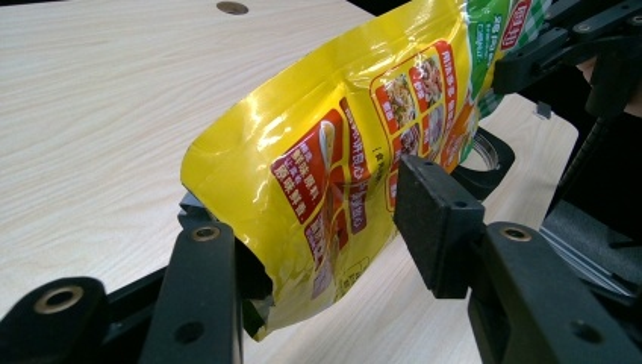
**Question:** Please identify which of the bag at (326, 152) and the spot at (439, 56) is nearest the camera.
**Answer:** Of the bag at (326, 152) and the spot at (439, 56), nearest the camera position is the bag at (326, 152).

**Question:** Which is closest to the camera between the spot at (615, 267) and the spot at (435, 282)?
**Answer:** Between the spot at (615, 267) and the spot at (435, 282), the lens is nearest to the spot at (435, 282).

**Question:** Does the camera see the spot at (299, 26) from a shorter distance than the spot at (247, 278)? Return a boolean.
**Answer:** False

**Question:** Kindly provide the distance between the bag at (326, 152) and the spot at (261, 193).
**Answer:** The direct distance between the bag at (326, 152) and the spot at (261, 193) works out to 0.023 m.

**Question:** Distance of the spot at (261, 193) from the lens?
**Answer:** The camera sees the spot at (261, 193) at a depth of 0.085 m.

**Question:** I want to know how far the spot at (299, 26) is from the spot at (435, 282).
**Answer:** A string stretched from the spot at (299, 26) to the spot at (435, 282) would measure 0.523 m.

**Question:** Looking at this photo, what's the depth of the spot at (338, 109)?
**Answer:** From where the picture was taken, the spot at (338, 109) is about 0.098 m away.

**Question:** Determine the distance from the spot at (338, 109) to the spot at (439, 56).
**Answer:** The distance from the spot at (338, 109) to the spot at (439, 56) is 0.062 m.

